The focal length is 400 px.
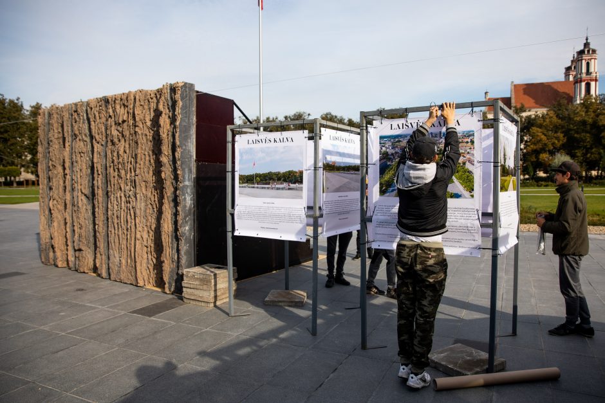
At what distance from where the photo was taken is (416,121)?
4.32 meters

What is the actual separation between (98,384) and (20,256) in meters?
8.81

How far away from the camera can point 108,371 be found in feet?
13.5

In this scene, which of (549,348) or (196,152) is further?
(196,152)

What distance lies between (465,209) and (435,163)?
2.67 feet

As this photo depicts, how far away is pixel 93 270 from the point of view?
28.3 ft

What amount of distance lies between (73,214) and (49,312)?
3.43 m

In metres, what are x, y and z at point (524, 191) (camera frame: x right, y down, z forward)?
(21.54, -1.00, 39.06)

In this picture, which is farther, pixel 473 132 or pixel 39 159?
pixel 39 159

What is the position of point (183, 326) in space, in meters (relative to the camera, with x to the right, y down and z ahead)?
(-1.58, 1.67, 5.37)

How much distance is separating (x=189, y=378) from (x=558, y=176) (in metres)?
4.74

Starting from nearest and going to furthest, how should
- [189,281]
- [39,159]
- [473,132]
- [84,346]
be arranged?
[473,132] < [84,346] < [189,281] < [39,159]

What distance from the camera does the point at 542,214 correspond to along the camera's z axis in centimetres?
491

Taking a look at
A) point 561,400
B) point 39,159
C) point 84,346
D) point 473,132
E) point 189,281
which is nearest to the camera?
point 561,400

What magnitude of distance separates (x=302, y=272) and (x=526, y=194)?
102ft

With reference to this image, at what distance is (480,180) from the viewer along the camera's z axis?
4035mm

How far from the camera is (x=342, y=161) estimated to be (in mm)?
5777

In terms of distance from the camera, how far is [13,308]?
6.29 meters

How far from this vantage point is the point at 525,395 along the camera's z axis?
3.47 metres

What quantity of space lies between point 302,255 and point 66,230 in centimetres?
540

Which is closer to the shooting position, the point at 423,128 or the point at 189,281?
the point at 423,128

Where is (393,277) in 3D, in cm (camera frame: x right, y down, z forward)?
(151, 127, 668)

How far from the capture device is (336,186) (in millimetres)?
5594
